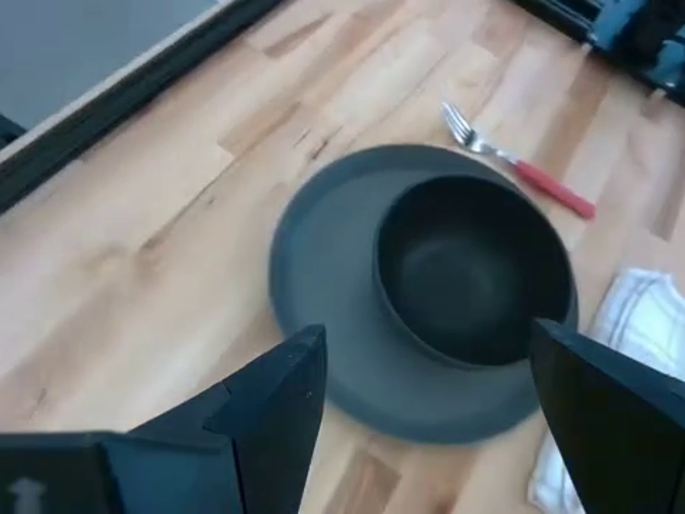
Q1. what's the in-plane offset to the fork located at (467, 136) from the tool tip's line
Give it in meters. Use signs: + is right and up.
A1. (0.075, 0.014)

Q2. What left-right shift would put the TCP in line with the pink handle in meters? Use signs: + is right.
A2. 0.141

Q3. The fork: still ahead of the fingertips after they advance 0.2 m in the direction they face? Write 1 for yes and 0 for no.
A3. 1

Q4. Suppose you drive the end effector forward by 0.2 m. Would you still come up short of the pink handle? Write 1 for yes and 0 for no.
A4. 1

